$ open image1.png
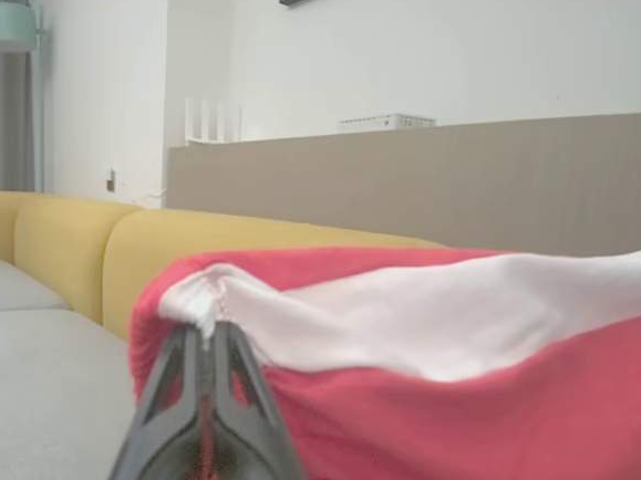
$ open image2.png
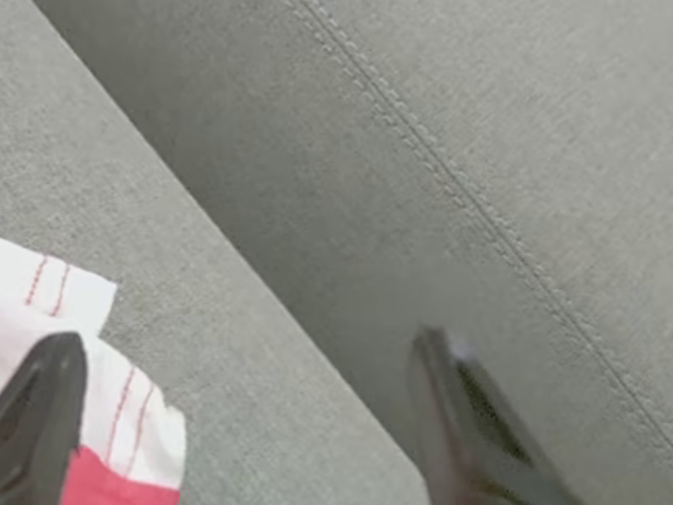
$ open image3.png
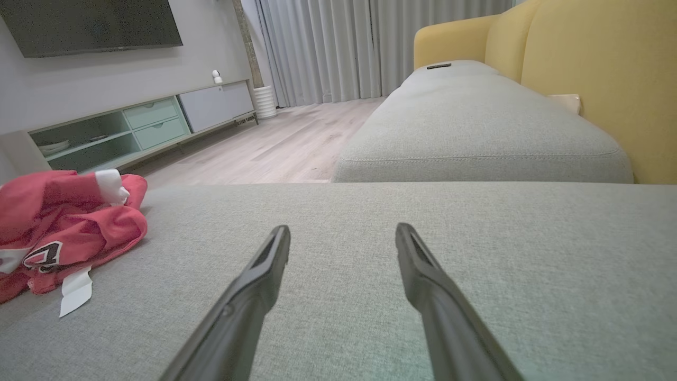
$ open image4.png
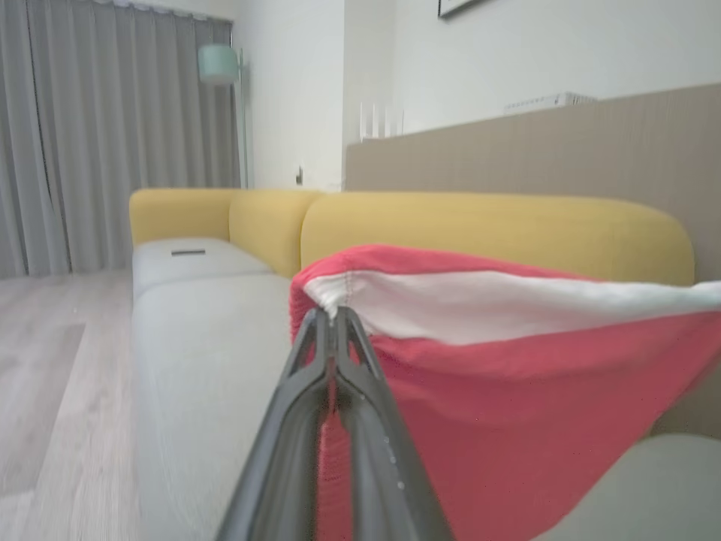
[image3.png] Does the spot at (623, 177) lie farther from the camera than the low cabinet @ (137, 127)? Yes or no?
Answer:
no
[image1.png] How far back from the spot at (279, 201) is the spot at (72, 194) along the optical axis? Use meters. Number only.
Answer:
1.25
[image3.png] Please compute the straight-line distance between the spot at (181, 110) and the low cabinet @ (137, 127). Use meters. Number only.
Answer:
0.40
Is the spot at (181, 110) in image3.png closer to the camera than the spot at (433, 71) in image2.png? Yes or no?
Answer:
no
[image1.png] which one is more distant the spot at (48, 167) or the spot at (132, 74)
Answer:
spot at (48, 167)
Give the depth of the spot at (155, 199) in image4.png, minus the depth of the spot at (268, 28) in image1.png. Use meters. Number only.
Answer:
0.37
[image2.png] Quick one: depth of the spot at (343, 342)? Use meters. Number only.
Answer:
0.37
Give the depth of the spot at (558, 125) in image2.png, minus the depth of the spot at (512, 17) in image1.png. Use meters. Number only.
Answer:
-0.94
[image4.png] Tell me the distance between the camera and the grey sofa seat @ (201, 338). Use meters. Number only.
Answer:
0.76
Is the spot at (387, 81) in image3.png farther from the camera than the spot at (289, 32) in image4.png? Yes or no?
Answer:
yes
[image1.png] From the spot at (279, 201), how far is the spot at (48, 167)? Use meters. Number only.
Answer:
2.24
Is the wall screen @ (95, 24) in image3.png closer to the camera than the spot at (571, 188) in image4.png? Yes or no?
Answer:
no
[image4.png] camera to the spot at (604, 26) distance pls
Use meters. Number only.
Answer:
1.05
